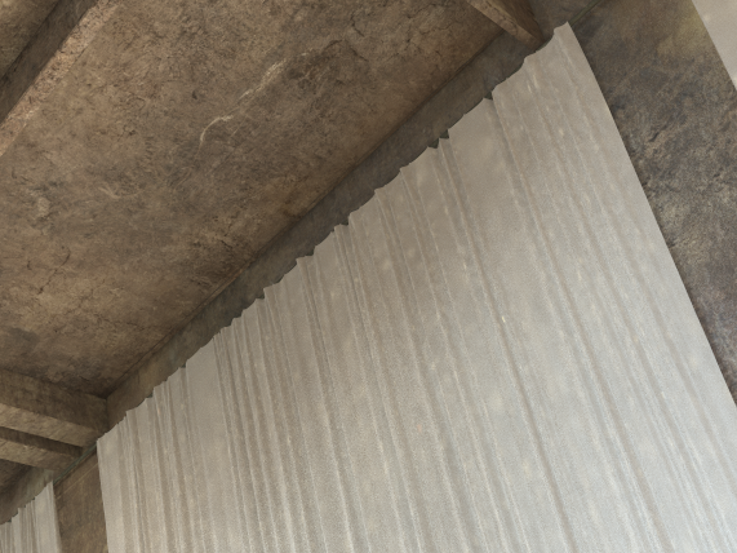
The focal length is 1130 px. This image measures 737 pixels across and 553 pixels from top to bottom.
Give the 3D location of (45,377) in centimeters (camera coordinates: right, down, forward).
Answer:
(-406, 126, 1411)

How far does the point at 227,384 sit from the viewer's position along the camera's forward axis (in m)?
12.5

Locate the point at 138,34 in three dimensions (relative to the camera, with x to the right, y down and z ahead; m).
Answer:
(-2.06, -2.13, 10.54)

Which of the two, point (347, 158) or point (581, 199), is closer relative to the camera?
point (581, 199)

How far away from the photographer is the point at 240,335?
499 inches

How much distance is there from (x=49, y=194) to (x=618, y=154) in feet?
18.8

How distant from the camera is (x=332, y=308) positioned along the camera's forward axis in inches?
460

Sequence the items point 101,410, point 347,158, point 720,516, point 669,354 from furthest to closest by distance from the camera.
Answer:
point 101,410 → point 347,158 → point 669,354 → point 720,516

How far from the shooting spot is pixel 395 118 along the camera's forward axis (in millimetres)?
11987

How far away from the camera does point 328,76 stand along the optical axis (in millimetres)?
11384

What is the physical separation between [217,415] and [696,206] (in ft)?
19.0

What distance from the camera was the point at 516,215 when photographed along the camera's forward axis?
33.6ft

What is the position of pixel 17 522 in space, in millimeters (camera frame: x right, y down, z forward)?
(-4819, 3336, 15090)

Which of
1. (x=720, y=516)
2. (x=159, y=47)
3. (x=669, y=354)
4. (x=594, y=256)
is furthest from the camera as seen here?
(x=159, y=47)

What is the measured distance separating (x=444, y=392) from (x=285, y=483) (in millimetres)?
2177

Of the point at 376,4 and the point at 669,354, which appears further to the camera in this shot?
the point at 376,4

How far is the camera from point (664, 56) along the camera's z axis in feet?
32.4

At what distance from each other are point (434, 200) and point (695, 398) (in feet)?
11.9

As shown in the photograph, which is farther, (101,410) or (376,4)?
(101,410)

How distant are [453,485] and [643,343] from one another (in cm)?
204

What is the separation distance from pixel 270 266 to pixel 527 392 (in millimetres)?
4370

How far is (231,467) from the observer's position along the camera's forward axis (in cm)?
1202

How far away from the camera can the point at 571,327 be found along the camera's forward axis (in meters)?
9.38
